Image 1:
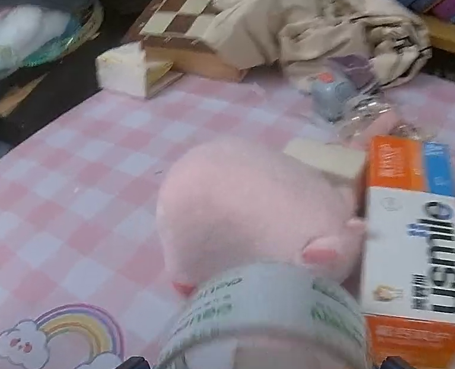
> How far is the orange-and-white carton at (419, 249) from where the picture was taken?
20.3 centimeters
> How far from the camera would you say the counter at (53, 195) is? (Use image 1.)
33.6 centimeters
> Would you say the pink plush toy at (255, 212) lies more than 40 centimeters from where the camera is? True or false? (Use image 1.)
false
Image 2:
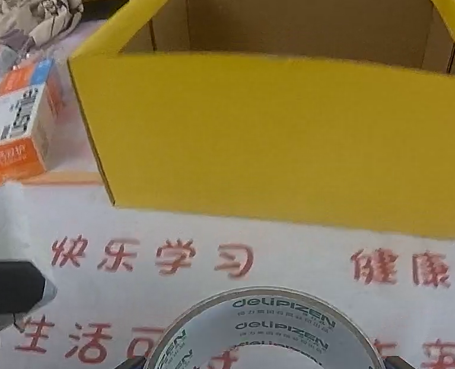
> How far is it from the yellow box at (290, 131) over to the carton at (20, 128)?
22.3 centimeters
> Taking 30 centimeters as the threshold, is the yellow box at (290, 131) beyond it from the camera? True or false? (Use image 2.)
false
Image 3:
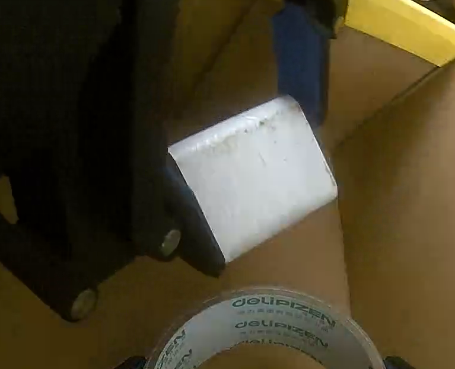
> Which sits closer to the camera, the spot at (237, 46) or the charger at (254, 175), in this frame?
the charger at (254, 175)
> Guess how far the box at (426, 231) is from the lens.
17.8 centimeters
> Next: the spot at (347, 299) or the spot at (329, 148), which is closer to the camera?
the spot at (347, 299)
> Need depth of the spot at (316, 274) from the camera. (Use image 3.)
22.5 centimeters
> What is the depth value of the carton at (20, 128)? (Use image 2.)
33.2 centimeters
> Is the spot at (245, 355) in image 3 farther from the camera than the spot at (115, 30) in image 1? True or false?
false
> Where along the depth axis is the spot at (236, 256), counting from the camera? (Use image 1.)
21.5 centimeters
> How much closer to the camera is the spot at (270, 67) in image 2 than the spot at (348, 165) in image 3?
3.3 centimeters
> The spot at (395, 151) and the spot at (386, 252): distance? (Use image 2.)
7.0 centimeters
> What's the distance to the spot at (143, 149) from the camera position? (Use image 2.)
26.6 centimeters
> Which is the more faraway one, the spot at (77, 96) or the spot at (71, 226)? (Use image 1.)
the spot at (77, 96)
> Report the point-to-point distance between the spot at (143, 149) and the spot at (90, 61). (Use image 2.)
6.5 centimeters
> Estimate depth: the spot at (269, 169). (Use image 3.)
14.8 centimeters
